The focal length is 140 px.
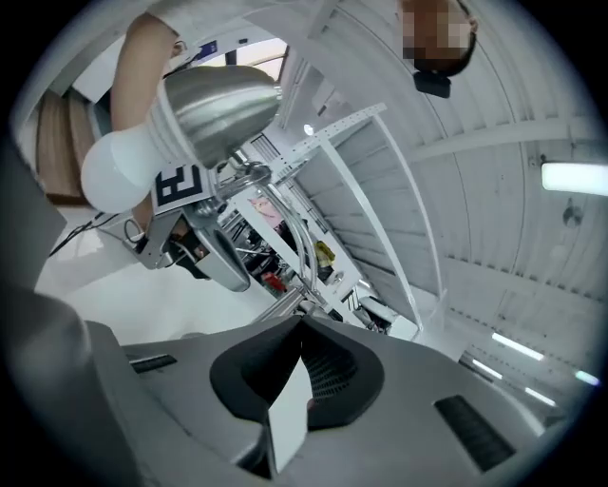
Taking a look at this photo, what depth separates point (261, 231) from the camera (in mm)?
503

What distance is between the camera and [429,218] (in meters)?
1.609

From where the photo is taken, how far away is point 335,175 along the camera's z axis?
2.124 ft

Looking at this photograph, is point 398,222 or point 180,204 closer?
point 180,204

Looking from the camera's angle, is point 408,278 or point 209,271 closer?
point 209,271

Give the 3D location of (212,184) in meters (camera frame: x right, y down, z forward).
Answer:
(-0.096, -0.062, 0.129)

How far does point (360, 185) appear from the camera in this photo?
1.136 m

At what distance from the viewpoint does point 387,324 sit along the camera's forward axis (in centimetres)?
92.4

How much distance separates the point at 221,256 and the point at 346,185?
584mm

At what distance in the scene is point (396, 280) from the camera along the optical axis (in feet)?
2.903

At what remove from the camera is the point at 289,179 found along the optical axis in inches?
41.09

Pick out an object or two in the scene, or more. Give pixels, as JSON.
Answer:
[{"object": "white bulb", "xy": [116, 173]}, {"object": "pale flat strip", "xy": [287, 415]}]

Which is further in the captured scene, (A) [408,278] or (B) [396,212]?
(A) [408,278]

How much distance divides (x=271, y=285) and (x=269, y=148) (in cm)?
635.1

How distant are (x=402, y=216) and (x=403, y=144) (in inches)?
41.53

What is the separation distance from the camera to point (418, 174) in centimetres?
140.8

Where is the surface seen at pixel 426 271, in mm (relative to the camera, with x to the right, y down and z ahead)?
(1187, 277, 1133)

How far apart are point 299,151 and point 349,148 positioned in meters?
0.649
